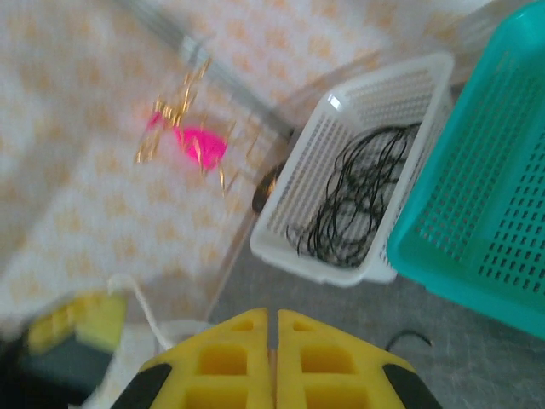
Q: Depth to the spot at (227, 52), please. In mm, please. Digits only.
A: 775
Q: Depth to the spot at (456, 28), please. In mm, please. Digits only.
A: 490
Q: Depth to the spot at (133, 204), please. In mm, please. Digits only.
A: 738
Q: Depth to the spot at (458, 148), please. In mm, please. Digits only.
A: 375
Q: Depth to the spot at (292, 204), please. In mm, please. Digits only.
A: 602
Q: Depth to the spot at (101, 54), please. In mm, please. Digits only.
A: 697
